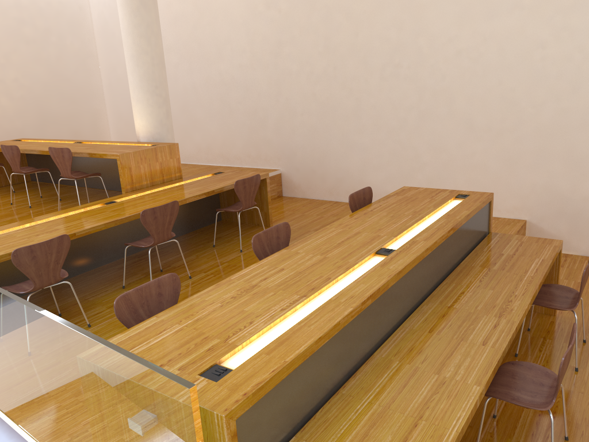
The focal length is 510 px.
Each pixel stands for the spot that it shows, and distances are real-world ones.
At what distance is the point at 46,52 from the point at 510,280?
24.8 feet

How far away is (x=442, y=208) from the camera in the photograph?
12.4 ft

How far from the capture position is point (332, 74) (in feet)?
20.3

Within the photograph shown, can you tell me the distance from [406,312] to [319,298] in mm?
643

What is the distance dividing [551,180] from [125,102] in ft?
21.5

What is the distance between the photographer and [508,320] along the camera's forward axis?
269cm

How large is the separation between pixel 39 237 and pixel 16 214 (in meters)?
2.08

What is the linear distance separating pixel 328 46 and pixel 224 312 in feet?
15.2

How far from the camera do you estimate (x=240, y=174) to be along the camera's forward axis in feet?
18.2

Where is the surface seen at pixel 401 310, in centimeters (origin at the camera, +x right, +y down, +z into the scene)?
(57, 48, 273)

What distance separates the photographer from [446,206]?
383 cm

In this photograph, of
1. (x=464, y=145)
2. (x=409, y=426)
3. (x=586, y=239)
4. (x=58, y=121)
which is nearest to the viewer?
(x=409, y=426)

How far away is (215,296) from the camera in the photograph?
2.45 metres

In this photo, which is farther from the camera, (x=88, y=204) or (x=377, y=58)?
(x=377, y=58)

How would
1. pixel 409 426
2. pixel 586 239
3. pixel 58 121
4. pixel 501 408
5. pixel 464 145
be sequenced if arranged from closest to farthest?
pixel 409 426, pixel 501 408, pixel 586 239, pixel 464 145, pixel 58 121

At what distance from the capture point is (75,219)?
4.07 metres

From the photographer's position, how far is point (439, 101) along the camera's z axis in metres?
5.53

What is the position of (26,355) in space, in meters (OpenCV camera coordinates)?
(-1.17, 0.59, 2.23)

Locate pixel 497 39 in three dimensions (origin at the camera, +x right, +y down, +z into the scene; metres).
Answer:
(2.01, -1.80, 5.05)

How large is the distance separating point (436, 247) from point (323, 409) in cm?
138

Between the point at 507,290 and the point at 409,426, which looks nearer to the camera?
the point at 409,426

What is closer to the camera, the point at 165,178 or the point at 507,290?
the point at 507,290

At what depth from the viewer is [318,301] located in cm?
238
